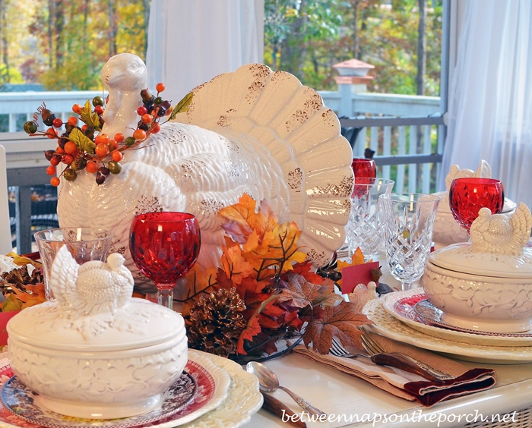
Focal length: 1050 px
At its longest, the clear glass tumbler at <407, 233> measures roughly 126 mm.
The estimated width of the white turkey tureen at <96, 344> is 158 mm.
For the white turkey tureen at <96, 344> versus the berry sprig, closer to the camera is the white turkey tureen.
